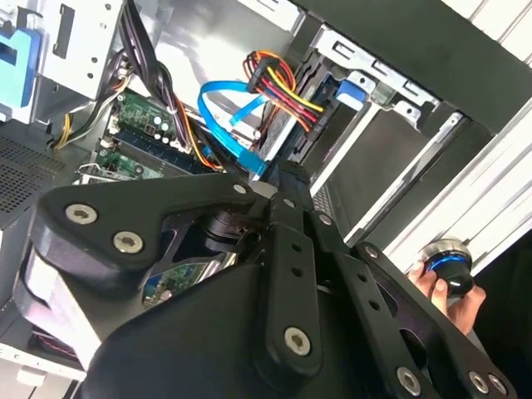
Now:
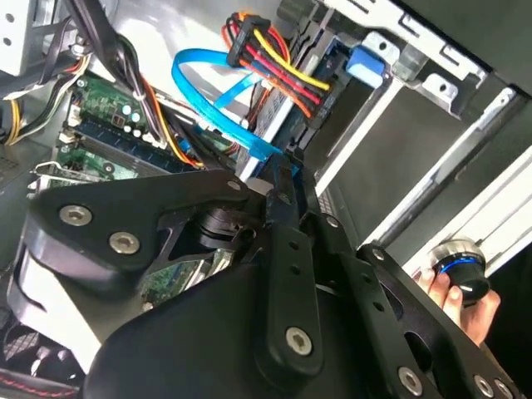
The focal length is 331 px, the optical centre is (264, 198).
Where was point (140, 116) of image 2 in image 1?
[169, 126]
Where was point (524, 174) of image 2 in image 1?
[504, 181]
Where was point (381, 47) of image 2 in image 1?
[361, 81]
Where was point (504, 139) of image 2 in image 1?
[455, 150]
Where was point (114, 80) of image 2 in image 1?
[148, 96]
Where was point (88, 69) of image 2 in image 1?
[127, 86]
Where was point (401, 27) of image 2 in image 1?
[373, 69]
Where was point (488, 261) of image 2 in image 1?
[475, 260]
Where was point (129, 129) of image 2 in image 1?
[158, 136]
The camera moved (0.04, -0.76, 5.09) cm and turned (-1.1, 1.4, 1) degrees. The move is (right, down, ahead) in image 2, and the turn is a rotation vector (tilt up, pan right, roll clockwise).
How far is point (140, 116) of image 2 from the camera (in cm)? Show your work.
In image 1: (169, 126)
Lens distortion: small
With the camera's turn undone = (169, 126) rotated by (1.1, -1.4, -1) degrees = (158, 121)
Parallax in x = 158 - 140 = 18 px
Pixels from centre = 158 - 264 = -106 px
Depth = (focal length × move right - pixels from centre × move ahead) / parallax = (331 × 0.04 - (-106) × 5.09) / 18 = (13.24 - (-539.54)) / 18 = 552.78 / 18 = 30.7 cm
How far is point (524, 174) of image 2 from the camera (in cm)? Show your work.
In image 1: (504, 181)
Lens distortion: small
With the camera's turn undone = (504, 181) rotated by (1.1, -1.4, -1) degrees = (492, 171)
Parallax in x = 492 - 524 = -32 px
Pixels from centre = 492 - 264 = 228 px
Depth = (focal length × move right - pixels from centre × move ahead) / parallax = (331 × 0.04 - 228 × 5.09) / (-32) = (13.24 - 1160.52) / (-32) = -1147.28 / (-32) = 35.9 cm
